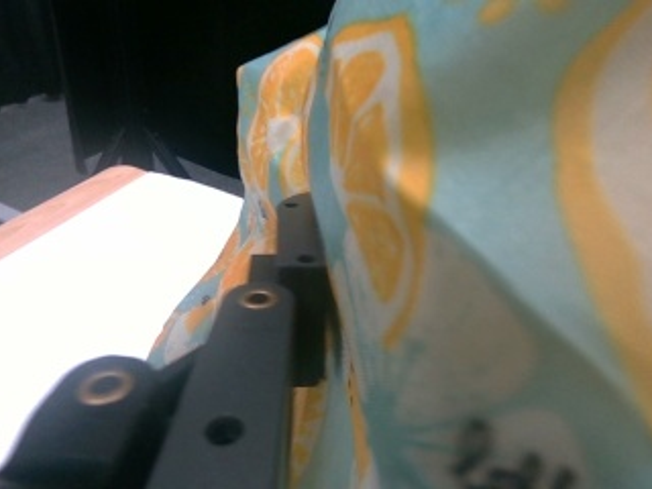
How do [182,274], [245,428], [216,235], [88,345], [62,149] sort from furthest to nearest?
1. [62,149]
2. [216,235]
3. [182,274]
4. [88,345]
5. [245,428]

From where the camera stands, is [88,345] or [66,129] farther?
[66,129]

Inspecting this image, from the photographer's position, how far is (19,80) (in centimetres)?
206.6

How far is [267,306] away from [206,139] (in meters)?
1.51

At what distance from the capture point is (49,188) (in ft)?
5.28

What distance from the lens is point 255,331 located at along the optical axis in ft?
0.23

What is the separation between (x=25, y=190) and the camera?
158.2cm

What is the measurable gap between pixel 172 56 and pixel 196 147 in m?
0.30

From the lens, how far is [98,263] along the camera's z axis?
1.285 feet

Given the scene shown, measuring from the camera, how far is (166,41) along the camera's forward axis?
1.33 meters

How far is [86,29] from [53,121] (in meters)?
1.10

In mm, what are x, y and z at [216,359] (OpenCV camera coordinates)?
(-16, 17, 63)

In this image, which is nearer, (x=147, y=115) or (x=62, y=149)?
(x=147, y=115)

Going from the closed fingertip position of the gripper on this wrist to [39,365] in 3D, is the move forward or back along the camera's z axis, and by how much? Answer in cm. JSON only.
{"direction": "forward", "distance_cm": 19.3}

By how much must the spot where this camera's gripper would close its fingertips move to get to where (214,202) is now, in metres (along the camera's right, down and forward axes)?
(-0.125, -0.043, 0.388)

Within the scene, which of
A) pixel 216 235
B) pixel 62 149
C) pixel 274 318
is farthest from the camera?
pixel 62 149

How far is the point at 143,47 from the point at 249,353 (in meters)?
1.53

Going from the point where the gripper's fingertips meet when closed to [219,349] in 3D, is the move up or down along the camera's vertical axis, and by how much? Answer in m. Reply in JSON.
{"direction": "down", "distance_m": 0.020}

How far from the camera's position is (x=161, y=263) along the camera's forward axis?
40.3 centimetres

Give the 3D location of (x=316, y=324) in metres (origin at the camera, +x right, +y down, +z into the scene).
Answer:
(-0.002, 0.016, 0.090)

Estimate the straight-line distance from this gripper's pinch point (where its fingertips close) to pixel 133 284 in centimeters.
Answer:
32.0

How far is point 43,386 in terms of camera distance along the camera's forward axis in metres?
0.29

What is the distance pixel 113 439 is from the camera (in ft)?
0.16

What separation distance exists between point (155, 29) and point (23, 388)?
1.32 m

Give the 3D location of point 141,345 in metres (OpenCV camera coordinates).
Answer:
(-0.140, 0.077, 0.328)

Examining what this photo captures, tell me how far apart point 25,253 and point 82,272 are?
63mm

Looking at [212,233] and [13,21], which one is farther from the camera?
[13,21]
